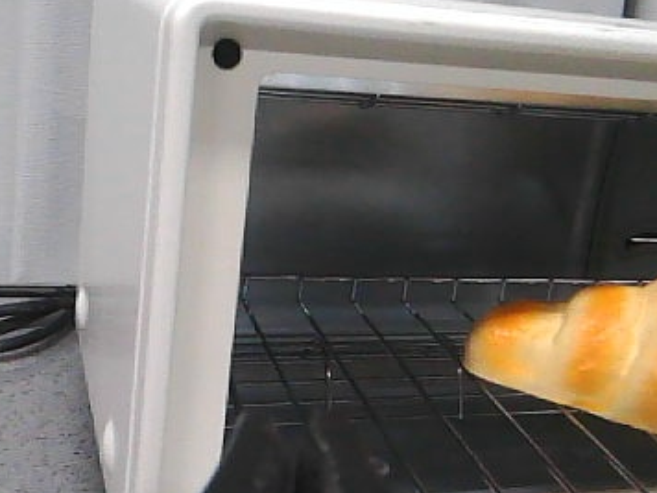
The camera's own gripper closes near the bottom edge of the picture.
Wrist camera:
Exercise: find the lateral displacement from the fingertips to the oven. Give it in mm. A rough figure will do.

27 mm to the right.

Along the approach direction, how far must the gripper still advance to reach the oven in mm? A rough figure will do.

387 mm.

